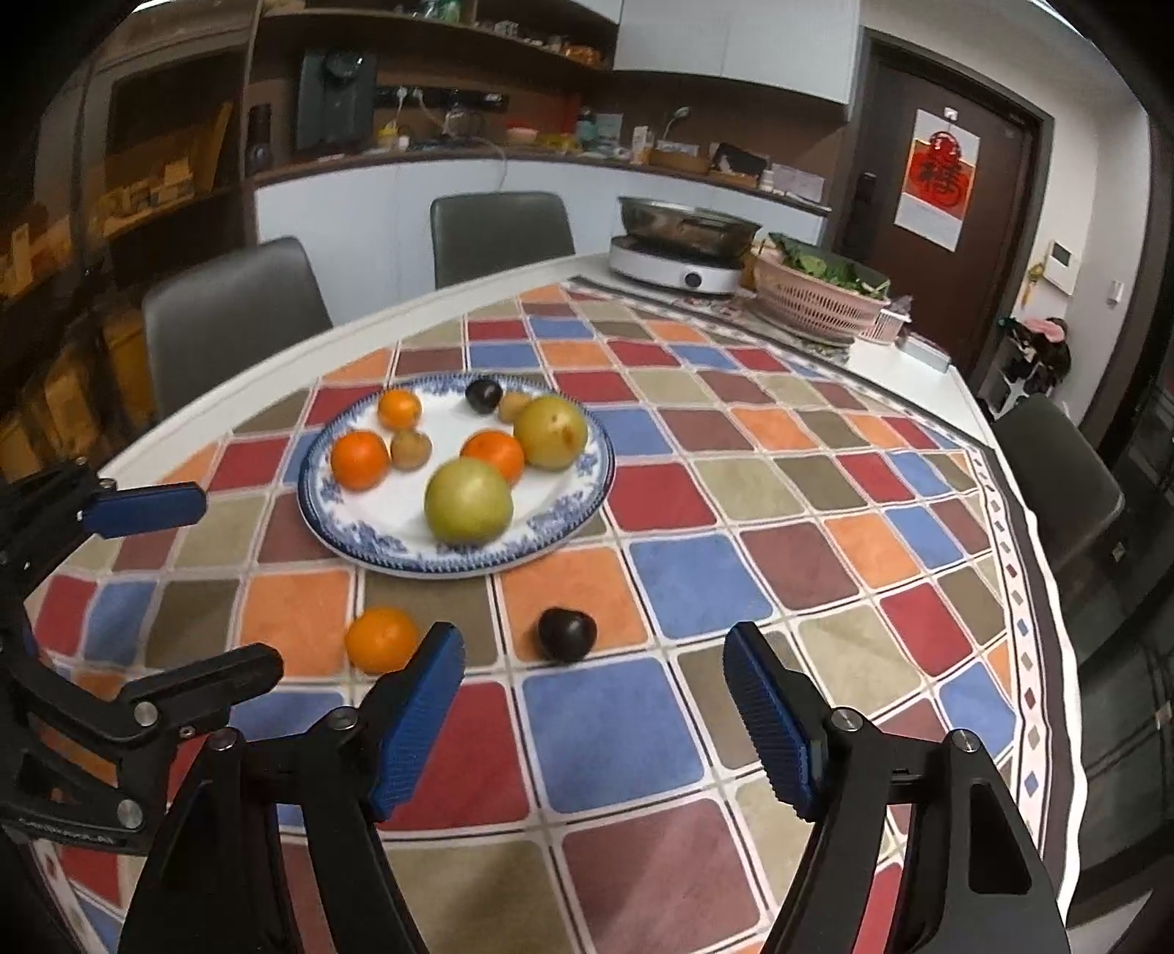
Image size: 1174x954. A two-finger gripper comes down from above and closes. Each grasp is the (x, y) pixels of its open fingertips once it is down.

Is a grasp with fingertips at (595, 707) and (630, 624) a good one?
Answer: No

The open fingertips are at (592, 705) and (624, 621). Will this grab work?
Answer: No

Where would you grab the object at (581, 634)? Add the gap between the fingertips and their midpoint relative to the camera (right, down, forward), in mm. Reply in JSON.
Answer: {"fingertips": [[515, 639], [615, 652]], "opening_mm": 47, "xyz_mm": [-13, 65, 205]}

